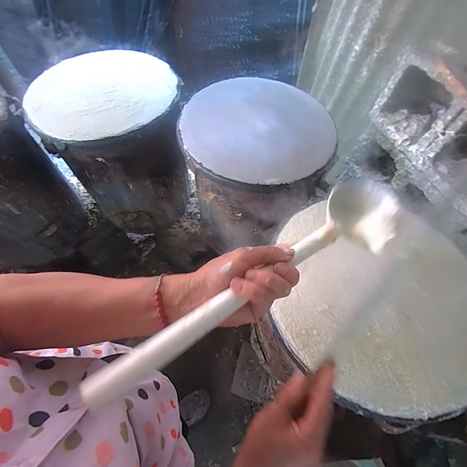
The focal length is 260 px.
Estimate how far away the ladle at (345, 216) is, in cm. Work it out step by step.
Edge pixels: (90, 409), (384, 184)
Actual size ≈ 38.9 cm
Size in pixels = √((384 − 90)² + (409 − 184)²) = 370 px
Depth = focal length × actual size ÷ size in pixels = 260 × 38.9 ÷ 370 = 27.3 cm
